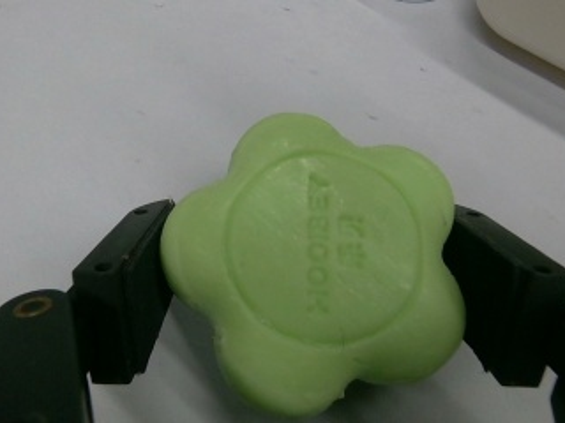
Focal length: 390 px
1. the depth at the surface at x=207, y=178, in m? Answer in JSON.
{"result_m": 0.117}
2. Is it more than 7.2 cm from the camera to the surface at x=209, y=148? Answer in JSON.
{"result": true}
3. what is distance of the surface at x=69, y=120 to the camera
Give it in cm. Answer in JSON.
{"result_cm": 12.2}
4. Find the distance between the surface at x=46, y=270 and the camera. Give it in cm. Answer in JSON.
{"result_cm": 10.5}
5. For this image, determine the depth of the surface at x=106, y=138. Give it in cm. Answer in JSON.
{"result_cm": 12.0}
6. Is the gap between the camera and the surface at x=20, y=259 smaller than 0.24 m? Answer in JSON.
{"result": true}
